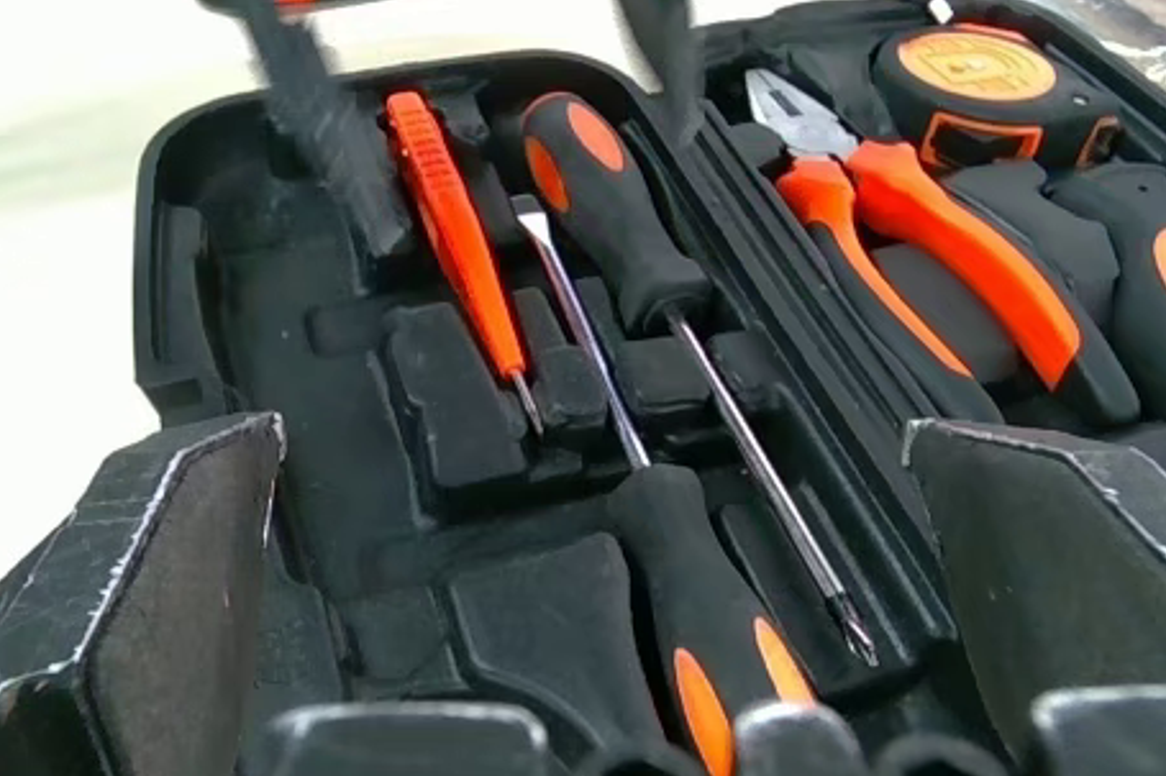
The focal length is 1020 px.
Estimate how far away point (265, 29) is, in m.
0.232
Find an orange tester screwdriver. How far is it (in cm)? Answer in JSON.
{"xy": [434, 185], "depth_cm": 25.6}
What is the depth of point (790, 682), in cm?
17.8
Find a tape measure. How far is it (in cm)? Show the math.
Position in the image: (969, 90)
Edge pixels: (882, 97), (1108, 97)
Apparent size = 1108 - 882 = 226 px
Actual size ≈ 6.5 cm
Distance from the camera = focal length × actual size / apparent size = 1020 × 6.5 / 226 = 29.3 cm
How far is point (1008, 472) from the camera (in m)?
0.083
